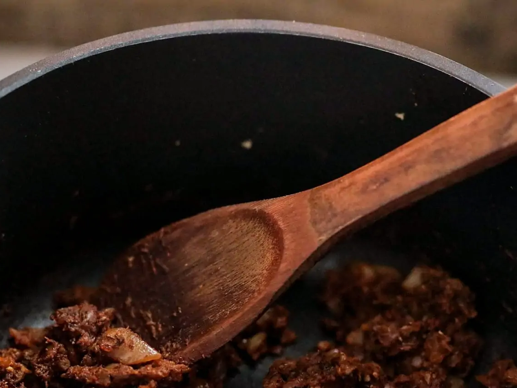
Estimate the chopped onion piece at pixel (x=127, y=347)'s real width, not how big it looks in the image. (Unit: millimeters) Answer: 9 mm.
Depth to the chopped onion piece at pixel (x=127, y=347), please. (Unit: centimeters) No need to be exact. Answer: 33 cm.
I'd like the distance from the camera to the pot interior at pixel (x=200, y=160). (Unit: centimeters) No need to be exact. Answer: 37 cm.
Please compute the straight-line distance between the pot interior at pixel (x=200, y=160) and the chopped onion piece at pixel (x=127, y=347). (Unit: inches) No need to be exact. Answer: 3 in.
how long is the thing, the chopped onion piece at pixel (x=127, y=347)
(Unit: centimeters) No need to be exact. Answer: 2 cm.
